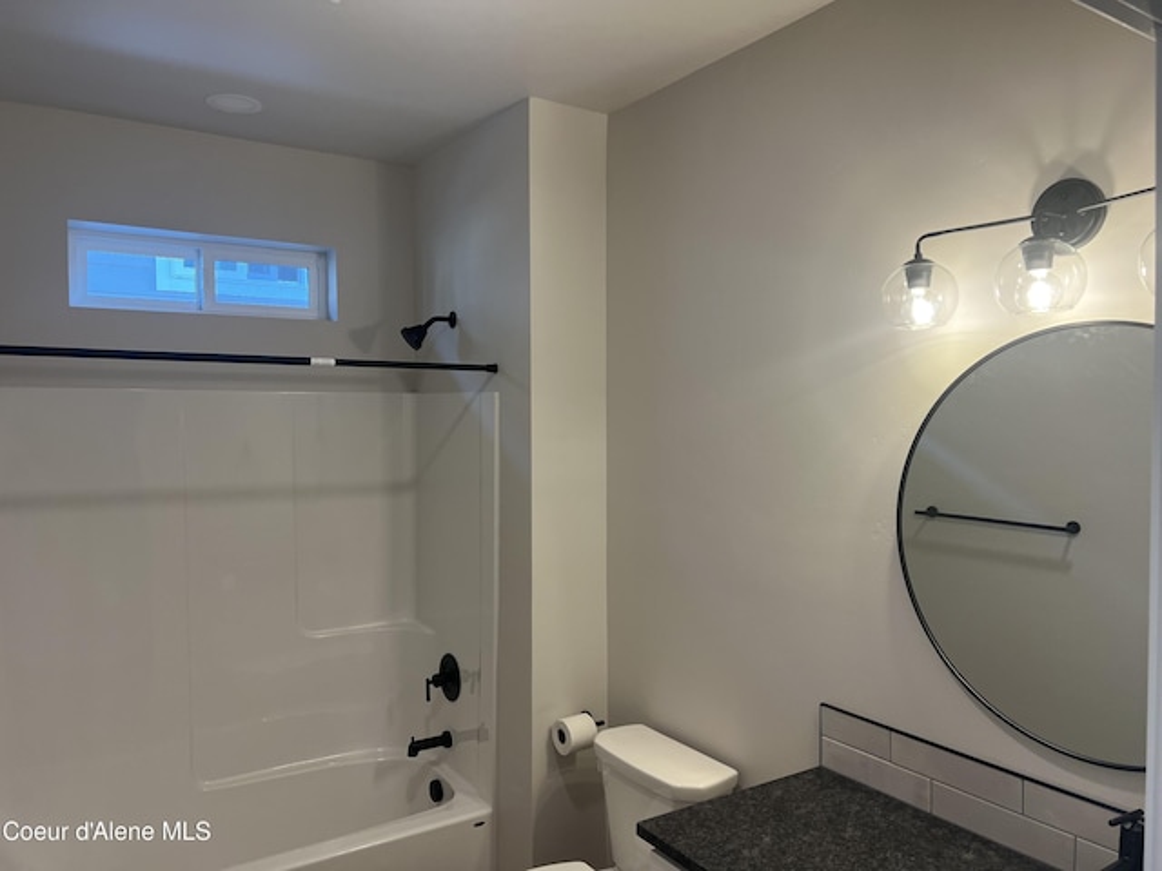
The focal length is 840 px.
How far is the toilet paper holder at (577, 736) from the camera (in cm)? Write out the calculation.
Edges: (551, 742), (599, 723)
Real size ≈ 15.2 cm
Size in pixels = √((599 − 551)² + (742 − 723)²) = 52 px
Depth = focal length × real size / size in pixels = 840 × 15.2 / 52 = 245.5 cm
